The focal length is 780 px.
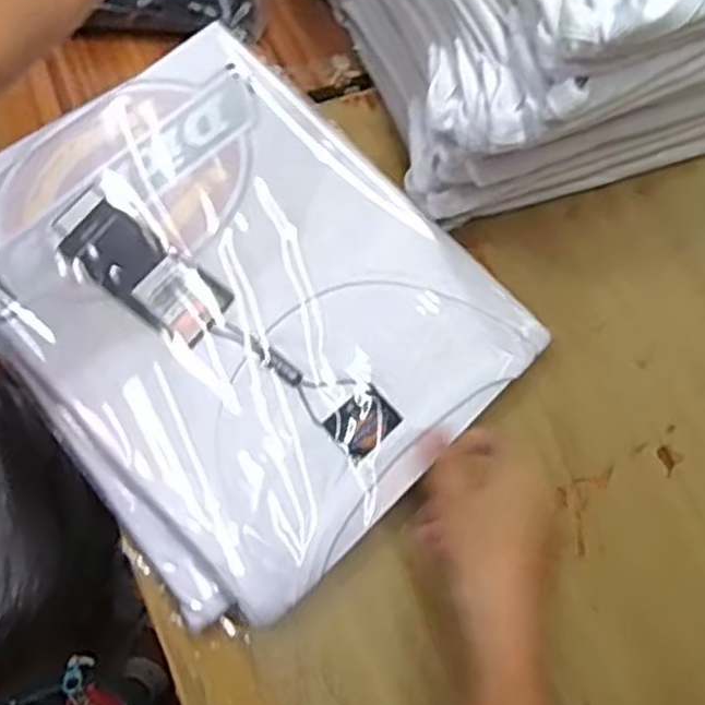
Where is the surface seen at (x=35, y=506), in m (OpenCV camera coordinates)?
(-0.433, 0.210, 1.033)

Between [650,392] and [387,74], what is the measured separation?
288 mm

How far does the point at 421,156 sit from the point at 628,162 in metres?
0.169

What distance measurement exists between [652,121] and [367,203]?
198 millimetres

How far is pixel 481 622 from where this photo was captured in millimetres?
377

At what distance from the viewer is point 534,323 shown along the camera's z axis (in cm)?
52.4

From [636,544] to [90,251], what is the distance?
1.306 ft

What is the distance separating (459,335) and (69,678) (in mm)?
350

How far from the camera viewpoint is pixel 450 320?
19.96 inches

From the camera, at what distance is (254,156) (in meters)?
0.519

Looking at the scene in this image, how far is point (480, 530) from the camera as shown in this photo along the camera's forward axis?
1.290 feet

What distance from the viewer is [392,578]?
49.2 centimetres

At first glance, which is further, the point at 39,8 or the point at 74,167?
the point at 74,167

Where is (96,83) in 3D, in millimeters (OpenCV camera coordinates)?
(-192, -202, 555)

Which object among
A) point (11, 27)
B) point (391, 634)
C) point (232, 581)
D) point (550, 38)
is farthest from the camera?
point (391, 634)

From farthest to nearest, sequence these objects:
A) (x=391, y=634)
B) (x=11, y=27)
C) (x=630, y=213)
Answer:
1. (x=630, y=213)
2. (x=391, y=634)
3. (x=11, y=27)

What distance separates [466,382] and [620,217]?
0.668 ft

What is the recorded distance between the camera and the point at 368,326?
498 mm

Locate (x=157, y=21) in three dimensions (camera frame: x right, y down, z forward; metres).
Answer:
(-0.144, -0.245, 0.549)

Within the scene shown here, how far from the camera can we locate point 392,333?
1.637 ft

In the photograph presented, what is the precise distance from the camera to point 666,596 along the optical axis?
526 millimetres

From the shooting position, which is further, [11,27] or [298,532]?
[298,532]

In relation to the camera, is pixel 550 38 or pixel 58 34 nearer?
pixel 58 34
